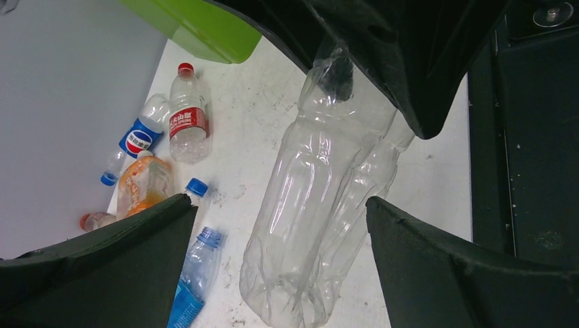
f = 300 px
Tell me: the spot at x=265, y=154 or the spot at x=283, y=179, which is nearer the camera?
Answer:
spot at x=283, y=179
Compared to the spot at x=423, y=272, how much farther from the lens is the spot at x=374, y=204 (inches)? Number only.
Answer:
2.0
Quick one: depth of the spot at x=190, y=30 (inches)? Number only.
Answer:
20.2
How far away does the spot at x=257, y=44 sit from the point where this was shot (inches)? Number only.
Answer:
22.2
Taking depth into account, what's the distance between the spot at x=423, y=272 and the spot at x=283, y=179 (inches)? Number only.
Answer:
2.6
What is the Euclidean distance between the spot at x=257, y=44 and the spot at x=190, y=30 (inches)? Number only.
Answer:
4.8
Estimate the distance from the camera to the spot at x=490, y=230. [inches] Number only.
Answer:
10.4
